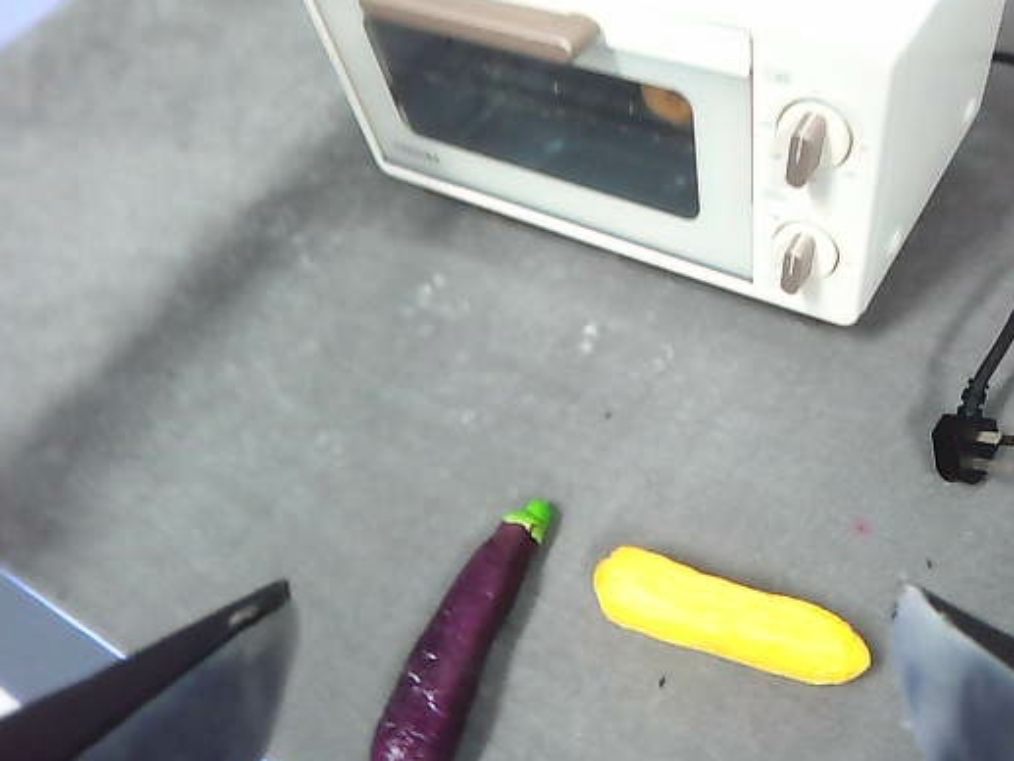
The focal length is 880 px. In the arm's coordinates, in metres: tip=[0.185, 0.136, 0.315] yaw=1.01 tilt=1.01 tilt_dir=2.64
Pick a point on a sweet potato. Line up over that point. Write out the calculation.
Sweet potato: at (452, 658)
Where the gripper would land: below the picture
Offset right in the picture: about -0.091 m
Offset up in the picture: about 0.103 m
Picture right, in the arm's axes = (cos(yaw), sin(yaw)) = (cos(1.01), sin(1.01)) = (0.532, 0.847)
Picture up, in the arm's axes = (-sin(yaw), cos(yaw)) = (-0.847, 0.532)
Move = offset right * picture right + offset up * picture up = -0.091 * (0.532, 0.847) + 0.103 * (-0.847, 0.532) = (-0.136, -0.022) m
Goal = tip + move = (0.185, 0.136) + (-0.136, -0.022) = (0.049, 0.114) m
Distance to move = sqrt((-0.136)^2 + (-0.022)^2) = 0.138 m
Lined up already (within 0.02 m)? 0.138 >= 0.02, so no
